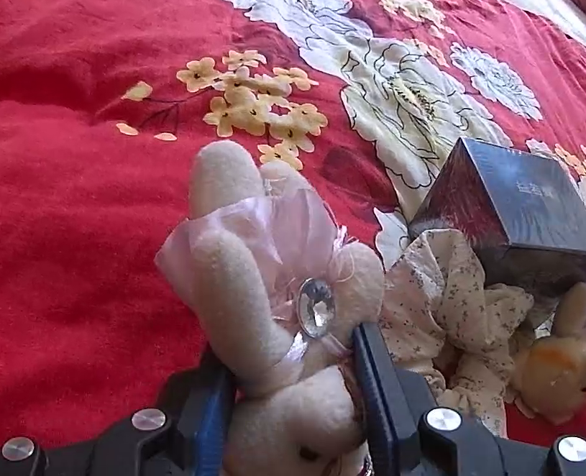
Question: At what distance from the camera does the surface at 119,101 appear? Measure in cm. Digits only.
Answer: 22.1

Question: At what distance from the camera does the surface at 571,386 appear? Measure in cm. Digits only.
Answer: 18.0

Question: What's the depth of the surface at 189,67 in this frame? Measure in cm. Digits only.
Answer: 24.6

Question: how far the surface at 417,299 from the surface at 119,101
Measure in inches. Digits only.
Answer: 7.2

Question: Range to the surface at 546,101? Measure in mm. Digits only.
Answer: 400

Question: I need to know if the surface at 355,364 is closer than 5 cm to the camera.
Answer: nope

